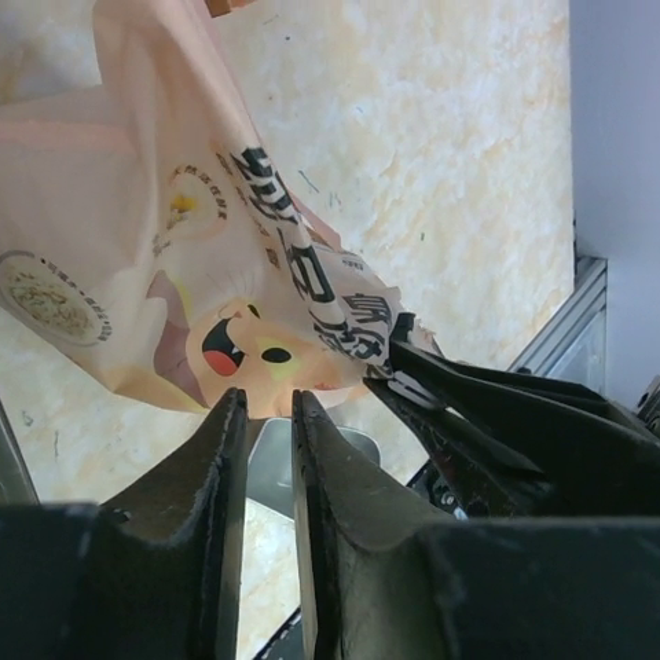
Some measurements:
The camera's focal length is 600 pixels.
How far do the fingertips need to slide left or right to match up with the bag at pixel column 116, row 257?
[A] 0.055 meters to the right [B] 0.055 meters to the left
[B]
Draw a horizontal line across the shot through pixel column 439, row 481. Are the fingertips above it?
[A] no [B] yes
[B]
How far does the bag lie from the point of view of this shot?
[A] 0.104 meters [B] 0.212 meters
[B]
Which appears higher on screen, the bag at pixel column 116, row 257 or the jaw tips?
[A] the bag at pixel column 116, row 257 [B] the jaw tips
[A]
